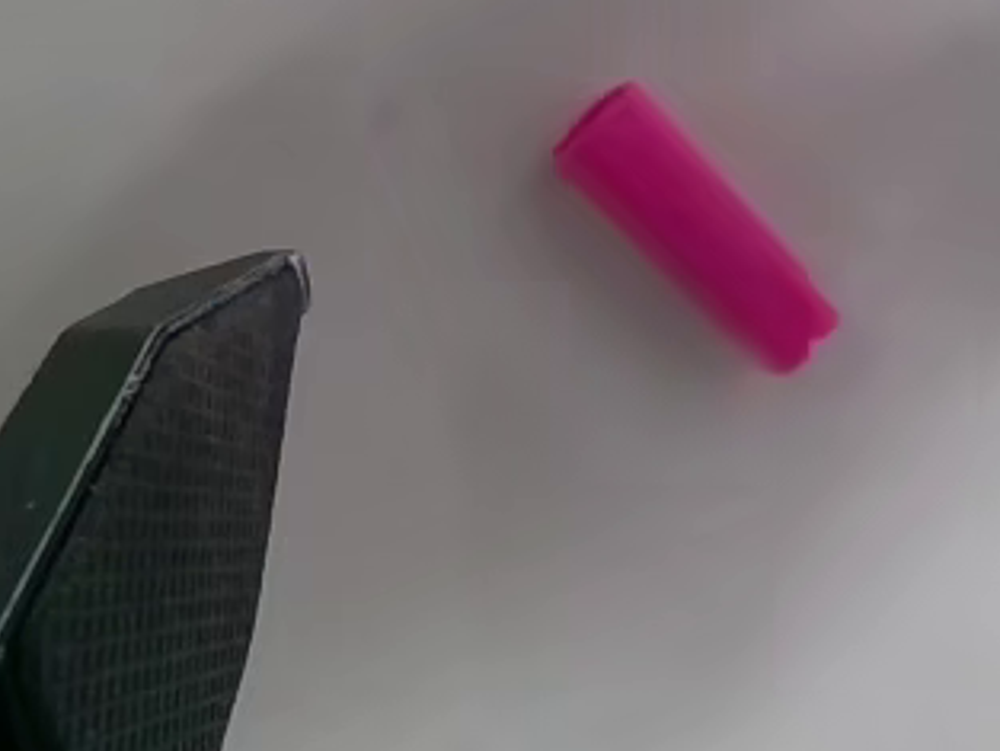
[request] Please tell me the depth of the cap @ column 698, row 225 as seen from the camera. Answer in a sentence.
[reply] Measured from the camera, the cap @ column 698, row 225 is 13.1 cm away.
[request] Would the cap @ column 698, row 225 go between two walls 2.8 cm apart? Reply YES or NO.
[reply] YES
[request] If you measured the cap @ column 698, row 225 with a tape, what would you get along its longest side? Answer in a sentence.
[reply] The estimated length of the cap @ column 698, row 225 is 3.5 cm.
